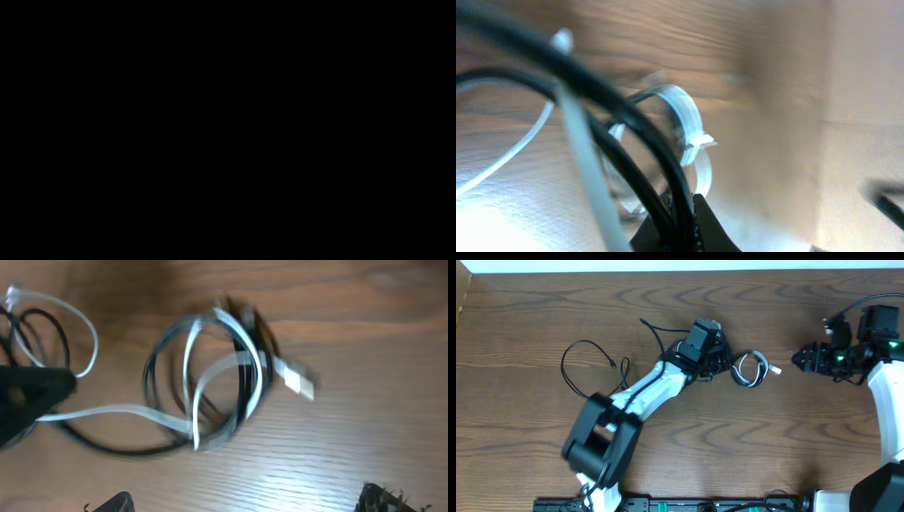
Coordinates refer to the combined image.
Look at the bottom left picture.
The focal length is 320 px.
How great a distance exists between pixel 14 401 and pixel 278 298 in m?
0.199

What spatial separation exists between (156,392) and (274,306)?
5.54 inches

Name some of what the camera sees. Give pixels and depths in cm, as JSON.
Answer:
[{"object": "white coil", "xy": [212, 374], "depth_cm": 29.0}]

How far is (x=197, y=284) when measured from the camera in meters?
0.295

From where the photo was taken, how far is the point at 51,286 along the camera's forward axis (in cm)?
38.2

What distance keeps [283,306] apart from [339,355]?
0.195ft

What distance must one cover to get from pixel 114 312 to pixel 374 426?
27.2 centimetres

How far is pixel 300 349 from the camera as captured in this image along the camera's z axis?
254 mm

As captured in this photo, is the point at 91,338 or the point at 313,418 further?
the point at 91,338

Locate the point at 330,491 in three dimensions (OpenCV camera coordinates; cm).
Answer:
(8.4, 8.3, 24.5)

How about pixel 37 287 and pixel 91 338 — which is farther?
pixel 37 287

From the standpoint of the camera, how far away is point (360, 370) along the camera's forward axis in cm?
23.4

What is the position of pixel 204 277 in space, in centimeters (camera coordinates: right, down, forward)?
(-1.7, -9.7, 29.1)

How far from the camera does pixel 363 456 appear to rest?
234 millimetres

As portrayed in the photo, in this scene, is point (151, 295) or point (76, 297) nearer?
point (151, 295)

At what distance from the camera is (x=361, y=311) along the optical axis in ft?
0.764

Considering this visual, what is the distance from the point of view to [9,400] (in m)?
0.196

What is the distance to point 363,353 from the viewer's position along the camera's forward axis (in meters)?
0.233
